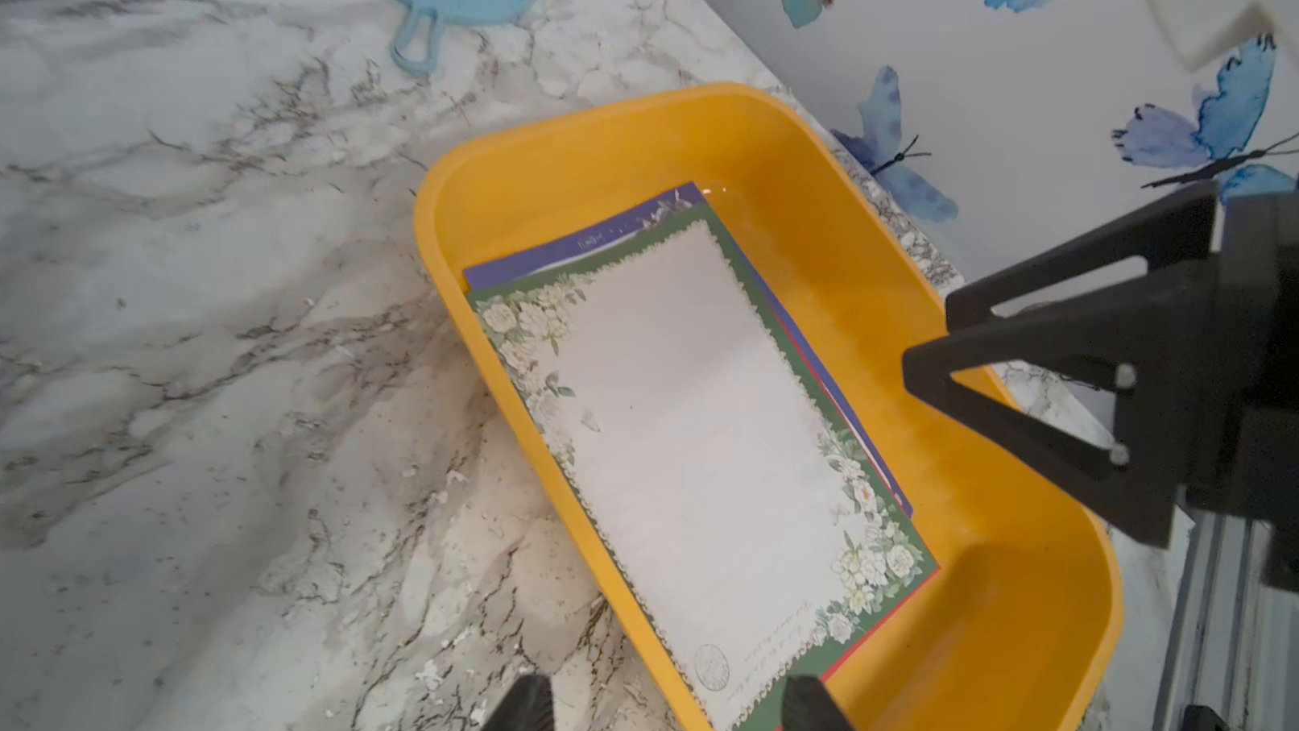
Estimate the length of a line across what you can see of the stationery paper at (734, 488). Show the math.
Physical size ≈ 25.2 cm
Edges: (591, 251), (839, 662)
Size in pixels = sqrt((839 - 591)^2 + (662 - 251)^2) = 480 px
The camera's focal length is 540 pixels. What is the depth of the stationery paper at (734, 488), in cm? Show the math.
Distance = focal length * physical size / size in pixels = 540 * 25.2 / 480 = 28.4 cm
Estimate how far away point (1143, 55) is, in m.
0.370
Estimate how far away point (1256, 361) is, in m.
0.109
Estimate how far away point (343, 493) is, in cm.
23.7
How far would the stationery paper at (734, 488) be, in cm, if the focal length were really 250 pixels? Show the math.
Distance = focal length * physical size / size in pixels = 250 * 25.2 / 480 = 13.1 cm
